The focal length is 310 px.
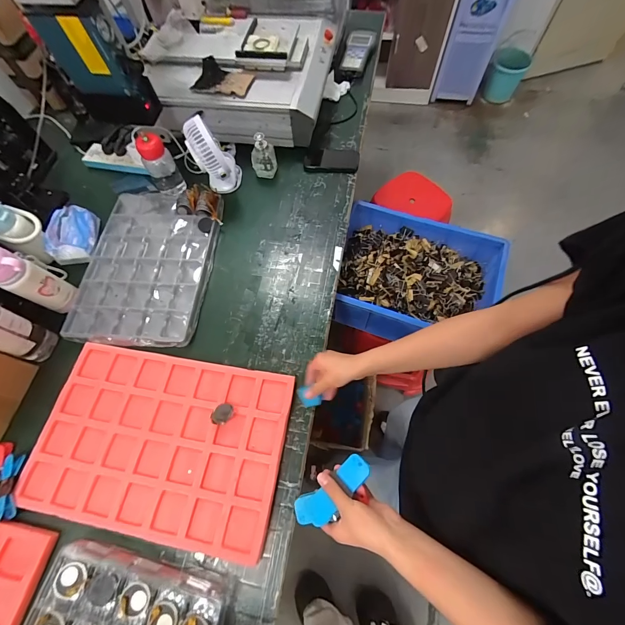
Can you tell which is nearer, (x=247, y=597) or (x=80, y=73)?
(x=247, y=597)

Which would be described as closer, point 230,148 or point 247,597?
point 247,597

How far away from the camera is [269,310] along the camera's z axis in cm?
74.7

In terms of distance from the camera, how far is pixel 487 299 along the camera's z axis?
0.884 meters

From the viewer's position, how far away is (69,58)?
723 mm

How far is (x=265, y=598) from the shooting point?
0.531m

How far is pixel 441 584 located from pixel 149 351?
66.5cm

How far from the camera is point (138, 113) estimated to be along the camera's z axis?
2.741ft

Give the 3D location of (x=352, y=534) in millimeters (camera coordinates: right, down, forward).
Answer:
(52, 287, 402)

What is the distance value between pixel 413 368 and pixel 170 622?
557 mm

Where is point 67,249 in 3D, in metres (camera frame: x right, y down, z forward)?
(-0.631, -0.163, 0.801)

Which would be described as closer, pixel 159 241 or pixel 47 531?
pixel 47 531

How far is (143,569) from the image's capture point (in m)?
0.522

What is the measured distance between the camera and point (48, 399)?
68.3 cm

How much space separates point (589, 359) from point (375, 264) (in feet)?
2.193

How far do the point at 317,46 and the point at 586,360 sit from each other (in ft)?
3.609

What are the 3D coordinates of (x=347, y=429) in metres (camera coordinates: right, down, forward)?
(0.139, 0.460, 1.221)

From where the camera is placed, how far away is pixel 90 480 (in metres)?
0.599

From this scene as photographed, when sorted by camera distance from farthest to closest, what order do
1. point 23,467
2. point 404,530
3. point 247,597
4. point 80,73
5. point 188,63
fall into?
point 188,63 → point 80,73 → point 23,467 → point 247,597 → point 404,530

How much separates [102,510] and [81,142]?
115.3cm

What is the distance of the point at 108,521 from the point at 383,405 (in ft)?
3.421

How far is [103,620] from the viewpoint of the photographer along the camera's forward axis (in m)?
0.496

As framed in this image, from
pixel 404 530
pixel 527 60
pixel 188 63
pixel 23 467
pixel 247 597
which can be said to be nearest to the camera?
pixel 404 530
